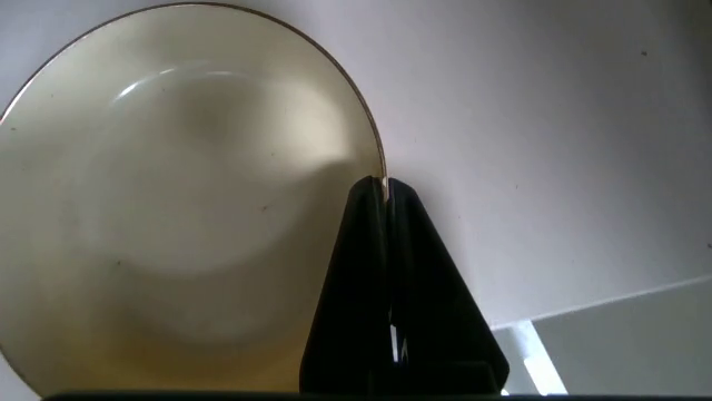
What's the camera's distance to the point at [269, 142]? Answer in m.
0.167 m
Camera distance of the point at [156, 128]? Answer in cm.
16.8 cm
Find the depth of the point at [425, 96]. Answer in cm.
16.4 cm
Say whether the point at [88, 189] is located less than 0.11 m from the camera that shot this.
No
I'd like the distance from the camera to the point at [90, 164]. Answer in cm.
16.7 cm
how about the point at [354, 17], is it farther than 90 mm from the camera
Yes
